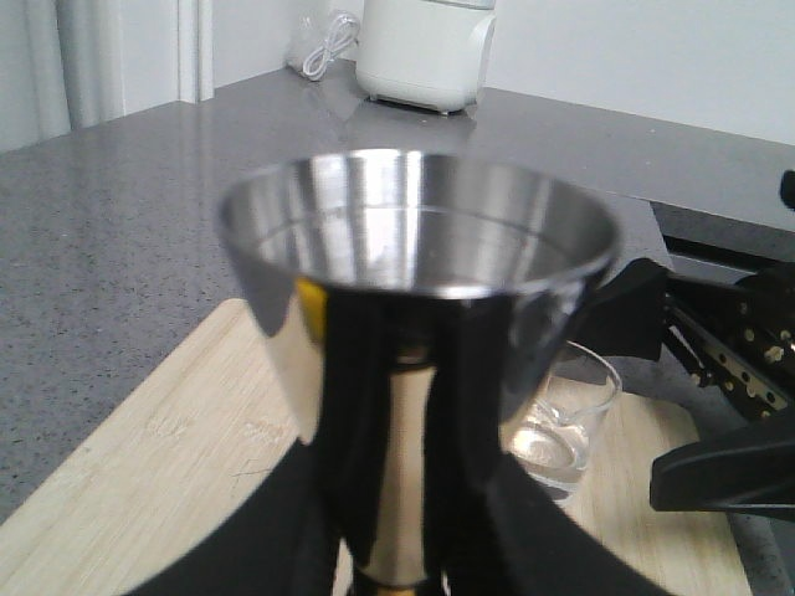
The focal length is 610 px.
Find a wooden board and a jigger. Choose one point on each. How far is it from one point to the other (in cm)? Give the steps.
Wooden board: pixel (203, 431), depth ≈ 27.7 cm
Jigger: pixel (429, 344), depth ≈ 5.7 cm
Difference across the image ≈ 11.1 cm
Depth difference = 27.7 - 5.7 = 22.0 cm
Distance = sqrt(difference across the image^2 + depth difference^2) = sqrt(11.1^2 + 22.0^2) = 24.6 cm
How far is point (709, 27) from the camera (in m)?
1.139
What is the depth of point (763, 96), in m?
1.166
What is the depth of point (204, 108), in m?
0.820
